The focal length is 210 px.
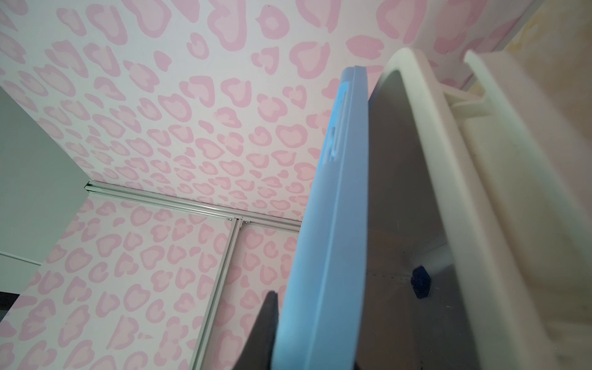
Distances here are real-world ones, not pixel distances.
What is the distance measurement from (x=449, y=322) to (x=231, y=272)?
2.008 feet

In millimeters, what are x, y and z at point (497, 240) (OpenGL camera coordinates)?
(62, -16, -63)

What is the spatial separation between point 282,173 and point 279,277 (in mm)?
354

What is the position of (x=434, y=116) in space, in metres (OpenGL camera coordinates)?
(0.064, 0.030, -0.094)

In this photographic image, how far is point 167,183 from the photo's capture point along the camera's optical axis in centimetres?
71.2

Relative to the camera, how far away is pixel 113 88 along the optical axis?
1.473ft

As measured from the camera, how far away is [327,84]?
0.364 m

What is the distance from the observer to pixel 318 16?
29.1 centimetres

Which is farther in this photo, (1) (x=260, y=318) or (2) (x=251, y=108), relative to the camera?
(2) (x=251, y=108)

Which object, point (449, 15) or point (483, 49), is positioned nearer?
point (449, 15)

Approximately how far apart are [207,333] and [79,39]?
684mm

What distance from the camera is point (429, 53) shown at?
30.3 cm

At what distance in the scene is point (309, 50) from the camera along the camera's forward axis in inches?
12.87

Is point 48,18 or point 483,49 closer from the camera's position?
point 483,49

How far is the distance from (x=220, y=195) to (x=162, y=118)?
0.298 m

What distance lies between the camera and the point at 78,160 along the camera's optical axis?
2.230 feet

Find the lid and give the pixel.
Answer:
[327,224]

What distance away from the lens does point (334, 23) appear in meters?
0.294
